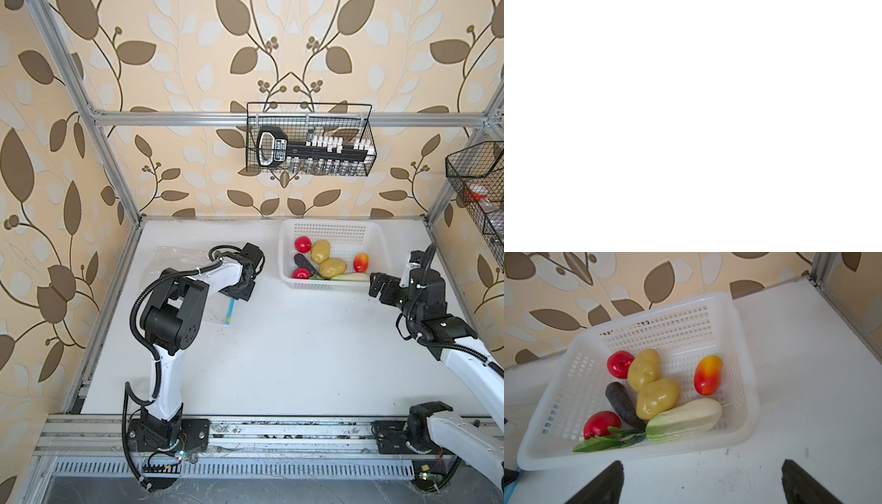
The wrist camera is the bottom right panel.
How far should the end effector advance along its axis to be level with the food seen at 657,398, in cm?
Approx. 17.2 cm.
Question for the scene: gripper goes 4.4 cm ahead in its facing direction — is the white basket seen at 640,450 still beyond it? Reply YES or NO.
YES
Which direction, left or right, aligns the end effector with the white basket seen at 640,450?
Pretty sure it's left.
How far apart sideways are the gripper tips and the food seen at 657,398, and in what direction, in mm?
Should be 76 mm to the left.
